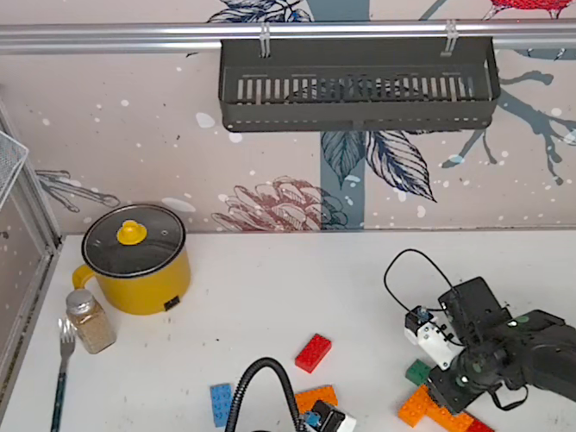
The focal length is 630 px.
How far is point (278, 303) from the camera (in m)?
1.121
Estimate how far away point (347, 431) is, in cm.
71.2
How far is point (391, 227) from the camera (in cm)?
126.0
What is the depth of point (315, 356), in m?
1.028
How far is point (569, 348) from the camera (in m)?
0.630
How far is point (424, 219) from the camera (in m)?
1.254
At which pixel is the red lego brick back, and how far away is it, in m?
(314, 352), 1.034 m
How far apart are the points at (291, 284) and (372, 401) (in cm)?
27.3
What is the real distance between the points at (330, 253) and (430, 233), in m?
0.205
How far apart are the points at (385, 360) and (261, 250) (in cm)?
36.2
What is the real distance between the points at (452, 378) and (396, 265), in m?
0.169
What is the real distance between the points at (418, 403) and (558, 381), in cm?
34.9
